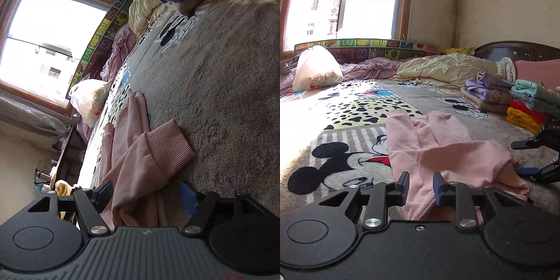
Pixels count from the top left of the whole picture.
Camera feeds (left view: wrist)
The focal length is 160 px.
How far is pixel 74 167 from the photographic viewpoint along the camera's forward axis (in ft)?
7.567

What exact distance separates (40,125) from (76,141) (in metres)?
0.586

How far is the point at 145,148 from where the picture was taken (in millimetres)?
176

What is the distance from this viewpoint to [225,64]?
0.451 feet

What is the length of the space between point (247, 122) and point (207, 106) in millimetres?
54

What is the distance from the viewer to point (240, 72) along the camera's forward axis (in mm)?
116

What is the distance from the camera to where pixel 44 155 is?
7.119 feet

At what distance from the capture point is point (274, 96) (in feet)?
0.266

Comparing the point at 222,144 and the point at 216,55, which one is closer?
the point at 222,144

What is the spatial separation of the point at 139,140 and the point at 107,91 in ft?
3.477

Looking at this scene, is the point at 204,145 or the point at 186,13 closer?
the point at 204,145

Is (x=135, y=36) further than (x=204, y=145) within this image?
Yes

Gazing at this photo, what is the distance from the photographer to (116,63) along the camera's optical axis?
1.222 meters

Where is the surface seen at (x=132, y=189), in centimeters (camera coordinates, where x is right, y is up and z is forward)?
(-0.8, -5.0, 15.8)

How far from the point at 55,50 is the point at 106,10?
2.478 ft

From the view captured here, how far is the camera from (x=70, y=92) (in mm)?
1308

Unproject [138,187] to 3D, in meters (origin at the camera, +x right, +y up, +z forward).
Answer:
(-0.002, -0.048, 0.157)

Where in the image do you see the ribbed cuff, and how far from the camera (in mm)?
(169, 144), 162 mm
